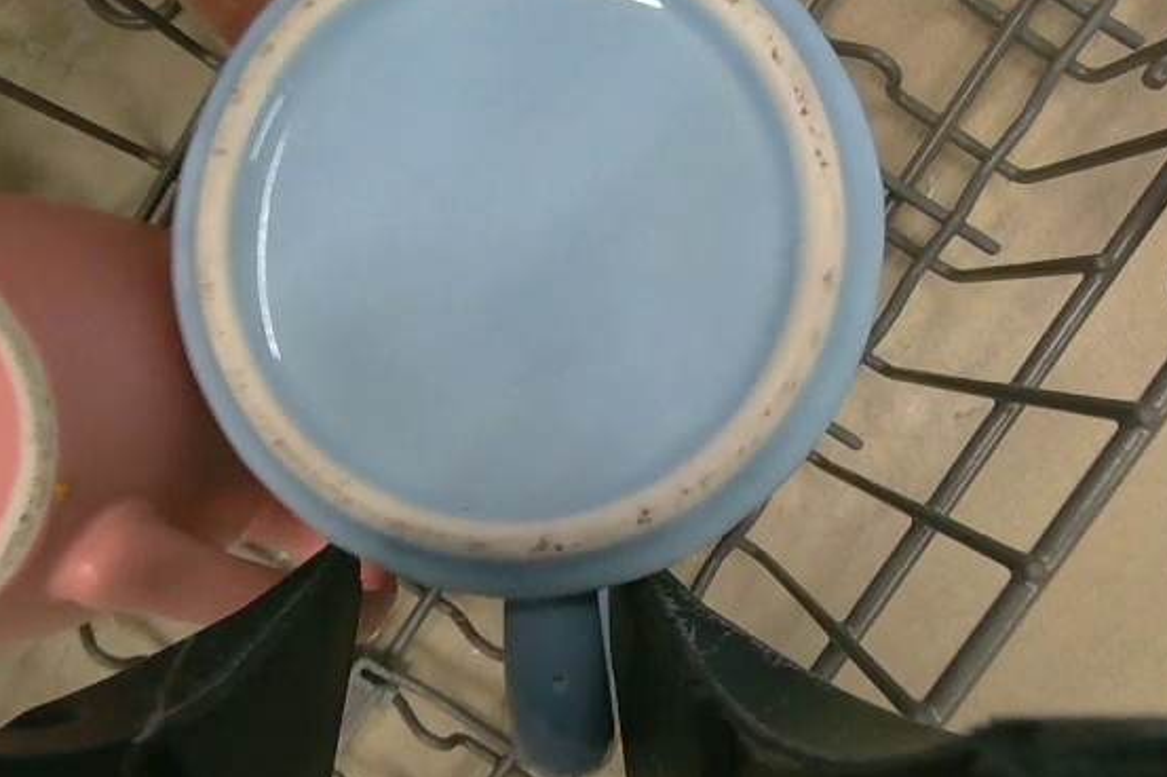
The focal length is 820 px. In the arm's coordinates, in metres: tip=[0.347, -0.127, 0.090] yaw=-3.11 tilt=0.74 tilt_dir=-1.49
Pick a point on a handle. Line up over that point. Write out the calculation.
Handle: pixel (558, 685)
Spot straight below the gripper: (484, 561)
Gap right in the picture ≈ 0.013 m
Gap up in the picture ≈ -0.011 m
Picture right, in the arm's axes = (cos(yaw), sin(yaw)) = (cos(-3.11), sin(-3.11)) = (-1.000, -0.032)
Picture up, in the arm's axes = (-sin(yaw), cos(yaw)) = (0.032, -1.000)
Move = gap right · picture right + gap up · picture up = 0.013 · (-1.000, -0.032) + (-0.011) · (0.032, -1.000) = (-0.013, 0.011) m
Goal = tip + move = (0.347, -0.127) + (-0.013, 0.011) = (0.334, -0.116) m
Length of the move = √((-0.013)² + 0.011²) = 0.017 m
Already lined up (within 0.02 m)? 0.017 < 0.02, so yes
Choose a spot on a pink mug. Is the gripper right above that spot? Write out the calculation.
Pink mug: pixel (43, 478)
Spot straight below the gripper: (484, 561)
Gap right in the picture ≈ -0.053 m
Gap up in the picture ≈ 0.022 m
Picture right, in the arm's axes = (cos(yaw), sin(yaw)) = (cos(-3.11), sin(-3.11)) = (-1.000, -0.032)
Picture up, in the arm's axes = (-sin(yaw), cos(yaw)) = (0.032, -1.000)
Move = gap right · picture right + gap up · picture up = -0.053 · (-1.000, -0.032) + 0.022 · (0.032, -1.000) = (0.054, -0.020) m
Goal = tip + move = (0.347, -0.127) + (0.054, -0.020) = (0.401, -0.147) m
Length of the move = √(0.054² + (-0.020)²) = 0.058 m
Lined up (within 0.02 m)? 0.058 ≥ 0.02, so no
